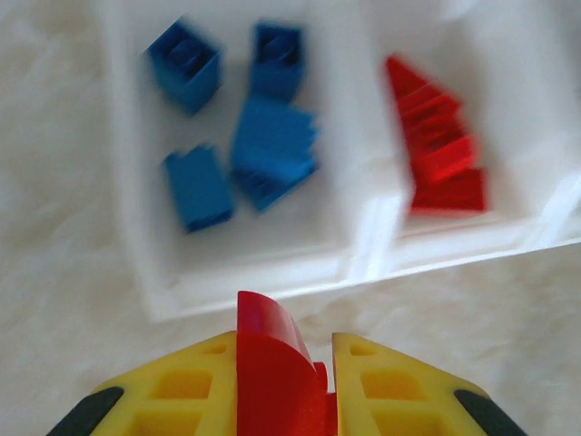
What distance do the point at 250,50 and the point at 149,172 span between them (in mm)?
130

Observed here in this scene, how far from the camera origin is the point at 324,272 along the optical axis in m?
0.198

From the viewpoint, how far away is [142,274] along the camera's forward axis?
0.165 metres

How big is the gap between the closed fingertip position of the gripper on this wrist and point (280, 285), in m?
0.102

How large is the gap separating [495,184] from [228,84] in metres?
0.199

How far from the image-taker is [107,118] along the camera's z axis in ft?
0.769

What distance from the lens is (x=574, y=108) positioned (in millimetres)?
200

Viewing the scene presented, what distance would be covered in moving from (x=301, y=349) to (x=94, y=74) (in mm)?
244

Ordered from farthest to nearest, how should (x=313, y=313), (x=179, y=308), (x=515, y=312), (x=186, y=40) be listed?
(x=515, y=312)
(x=313, y=313)
(x=186, y=40)
(x=179, y=308)

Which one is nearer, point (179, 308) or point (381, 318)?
point (179, 308)

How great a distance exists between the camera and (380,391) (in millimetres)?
68

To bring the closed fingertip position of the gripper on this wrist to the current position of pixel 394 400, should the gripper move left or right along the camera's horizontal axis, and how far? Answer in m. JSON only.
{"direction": "right", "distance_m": 0.018}

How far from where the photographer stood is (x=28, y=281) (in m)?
0.208

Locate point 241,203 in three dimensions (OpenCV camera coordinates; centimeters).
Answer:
(-2.9, -1.2, 23.6)

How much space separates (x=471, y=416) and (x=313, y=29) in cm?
21.6

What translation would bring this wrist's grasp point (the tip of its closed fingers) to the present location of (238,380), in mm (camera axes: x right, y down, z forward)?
(-10, -4, -25)

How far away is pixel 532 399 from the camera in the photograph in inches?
9.64

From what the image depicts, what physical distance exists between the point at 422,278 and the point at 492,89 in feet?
0.449

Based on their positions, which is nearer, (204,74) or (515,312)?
(204,74)

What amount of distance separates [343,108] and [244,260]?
11.0 centimetres

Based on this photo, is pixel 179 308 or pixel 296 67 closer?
pixel 179 308

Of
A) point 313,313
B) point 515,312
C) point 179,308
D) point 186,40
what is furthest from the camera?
point 515,312

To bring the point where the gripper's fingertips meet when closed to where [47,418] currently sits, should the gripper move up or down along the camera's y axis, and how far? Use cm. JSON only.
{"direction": "down", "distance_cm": 7.5}

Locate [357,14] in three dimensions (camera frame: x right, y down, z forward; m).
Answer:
(0.039, -0.110, 0.188)

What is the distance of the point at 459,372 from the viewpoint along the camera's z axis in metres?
0.240

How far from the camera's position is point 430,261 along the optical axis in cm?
21.4

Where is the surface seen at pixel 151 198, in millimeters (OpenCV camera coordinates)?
(-61, -10, 164)
